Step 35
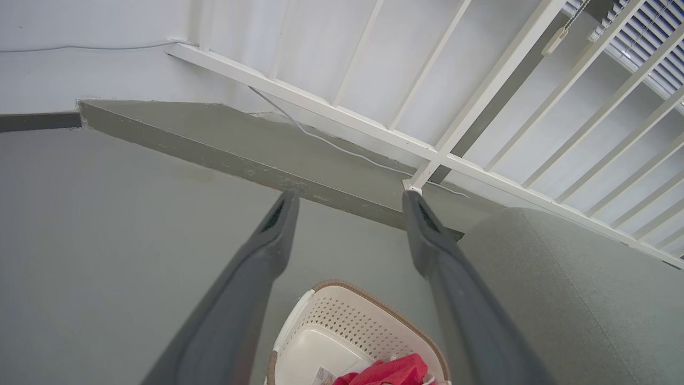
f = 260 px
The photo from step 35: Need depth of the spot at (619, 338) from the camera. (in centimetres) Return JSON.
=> {"estimate_cm": 39.6}
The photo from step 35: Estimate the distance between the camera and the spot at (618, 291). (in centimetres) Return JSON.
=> {"estimate_cm": 46.8}
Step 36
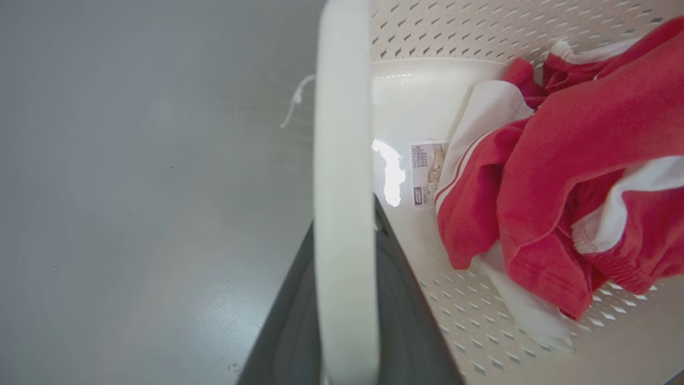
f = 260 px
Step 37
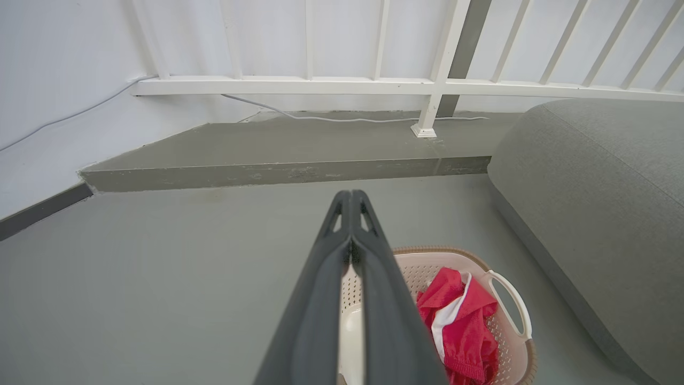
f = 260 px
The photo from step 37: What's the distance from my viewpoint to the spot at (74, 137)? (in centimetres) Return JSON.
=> {"estimate_cm": 60.8}
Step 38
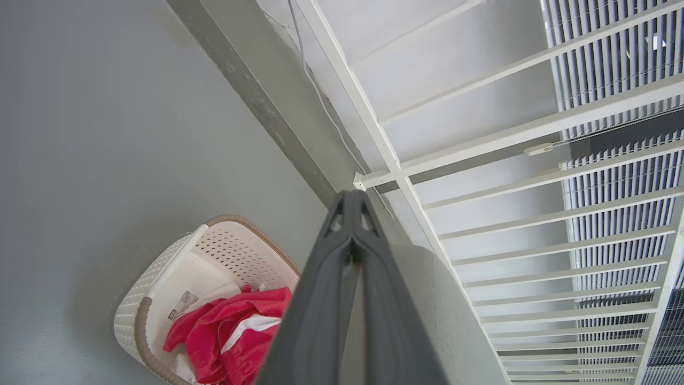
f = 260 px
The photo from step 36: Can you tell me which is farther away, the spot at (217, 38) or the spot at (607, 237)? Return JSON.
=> {"estimate": "spot at (217, 38)"}
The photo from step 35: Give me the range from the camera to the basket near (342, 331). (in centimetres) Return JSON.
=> {"estimate_cm": 54.0}
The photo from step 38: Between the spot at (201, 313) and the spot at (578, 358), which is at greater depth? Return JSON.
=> {"estimate": "spot at (578, 358)"}
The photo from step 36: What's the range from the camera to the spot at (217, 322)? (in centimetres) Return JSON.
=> {"estimate_cm": 19.9}
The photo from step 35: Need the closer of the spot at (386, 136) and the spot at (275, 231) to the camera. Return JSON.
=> {"estimate": "spot at (275, 231)"}
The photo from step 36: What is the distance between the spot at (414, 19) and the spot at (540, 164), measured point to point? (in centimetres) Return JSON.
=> {"estimate_cm": 10.8}
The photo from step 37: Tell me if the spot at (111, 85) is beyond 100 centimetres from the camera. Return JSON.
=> {"estimate": false}
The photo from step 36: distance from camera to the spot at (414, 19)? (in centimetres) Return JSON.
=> {"estimate_cm": 15.2}
